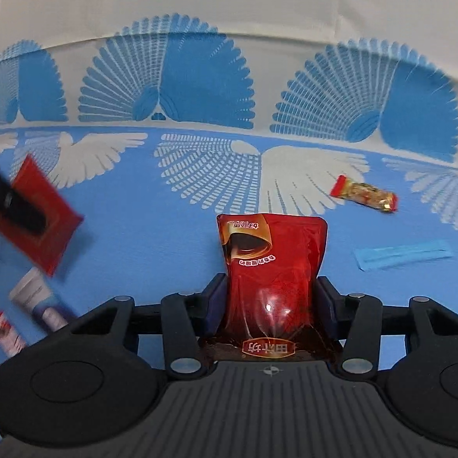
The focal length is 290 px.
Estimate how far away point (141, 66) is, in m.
0.33
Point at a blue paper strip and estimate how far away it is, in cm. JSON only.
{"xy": [403, 254], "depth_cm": 24.7}
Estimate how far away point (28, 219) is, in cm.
14.5
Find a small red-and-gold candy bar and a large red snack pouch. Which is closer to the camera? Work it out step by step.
Small red-and-gold candy bar: pixel (364, 193), depth ≈ 30.1 cm
Large red snack pouch: pixel (271, 264), depth ≈ 14.6 cm
Comparison: 14.6 < 30.1
Closer to the camera: large red snack pouch
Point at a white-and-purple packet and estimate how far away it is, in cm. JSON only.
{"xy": [37, 299], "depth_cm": 17.8}
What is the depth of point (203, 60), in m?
0.33
